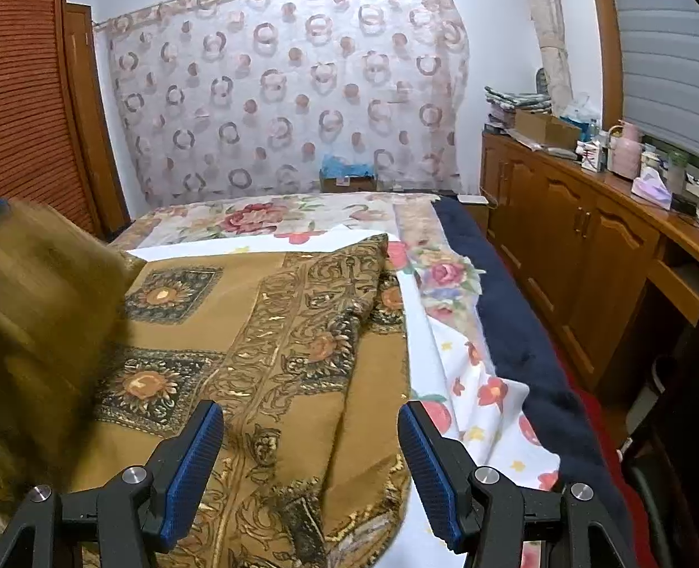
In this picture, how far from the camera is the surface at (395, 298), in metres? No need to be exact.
0.30

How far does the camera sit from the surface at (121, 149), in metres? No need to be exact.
1.88

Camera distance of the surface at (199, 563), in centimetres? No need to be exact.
10

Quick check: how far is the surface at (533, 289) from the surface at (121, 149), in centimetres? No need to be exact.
263

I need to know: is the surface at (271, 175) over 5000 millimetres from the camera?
no

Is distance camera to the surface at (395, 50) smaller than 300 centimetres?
yes

